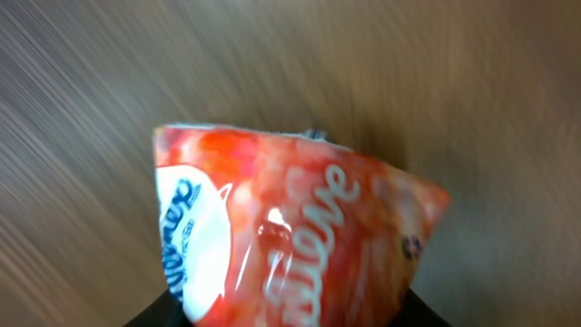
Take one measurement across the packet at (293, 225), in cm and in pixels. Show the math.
Real span ≈ 5.8 cm
Edge pixels: (160, 225), (434, 225)
Span in the image = 434 - 160 = 274 px
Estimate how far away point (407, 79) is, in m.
0.079
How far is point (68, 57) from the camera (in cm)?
8.8
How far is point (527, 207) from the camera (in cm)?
8.5
